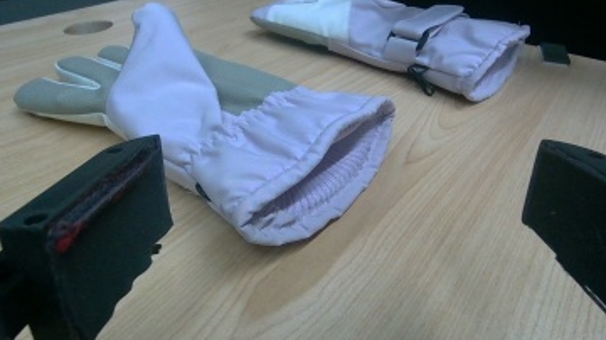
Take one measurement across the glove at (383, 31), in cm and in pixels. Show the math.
Actual size ≈ 22.5 cm
Opposite edges: (278, 1), (512, 69)
Size in pixels = sqrt((512 - 278)^2 + (69 - 1)^2) = 244 px
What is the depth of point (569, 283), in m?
0.144
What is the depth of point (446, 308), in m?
0.136
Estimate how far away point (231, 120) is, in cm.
18.6
